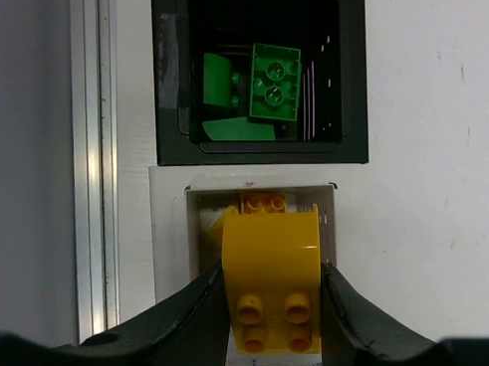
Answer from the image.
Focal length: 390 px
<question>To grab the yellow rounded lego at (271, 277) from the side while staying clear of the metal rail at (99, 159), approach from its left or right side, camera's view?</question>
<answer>right</answer>
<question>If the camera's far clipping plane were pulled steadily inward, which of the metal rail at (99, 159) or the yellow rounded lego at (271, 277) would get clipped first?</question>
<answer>the metal rail</answer>
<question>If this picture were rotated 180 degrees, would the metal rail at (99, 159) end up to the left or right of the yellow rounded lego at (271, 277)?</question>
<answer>right</answer>
